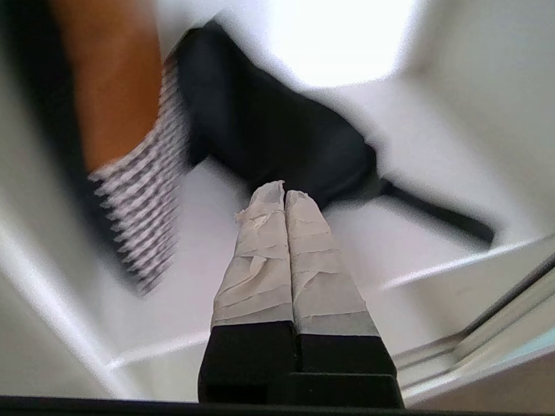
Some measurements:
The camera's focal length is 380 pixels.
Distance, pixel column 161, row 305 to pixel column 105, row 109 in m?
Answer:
0.275 m
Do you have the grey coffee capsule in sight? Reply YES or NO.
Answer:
NO
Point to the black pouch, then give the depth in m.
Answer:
column 280, row 138, 0.497 m
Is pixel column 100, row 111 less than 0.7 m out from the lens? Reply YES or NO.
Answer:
YES
